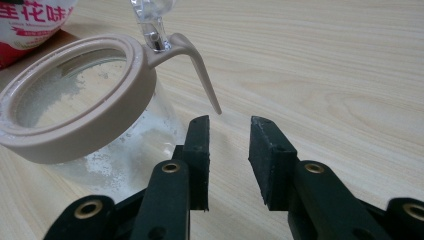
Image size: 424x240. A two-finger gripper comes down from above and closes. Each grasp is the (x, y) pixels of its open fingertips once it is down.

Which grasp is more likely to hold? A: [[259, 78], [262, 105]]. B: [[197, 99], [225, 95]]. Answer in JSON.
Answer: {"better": "B", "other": "misses"}

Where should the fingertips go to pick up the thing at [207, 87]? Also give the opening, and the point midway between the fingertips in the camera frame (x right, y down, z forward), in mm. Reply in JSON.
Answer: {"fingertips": [[190, 91], [237, 106]], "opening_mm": 42, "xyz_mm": [1, -16, 164]}

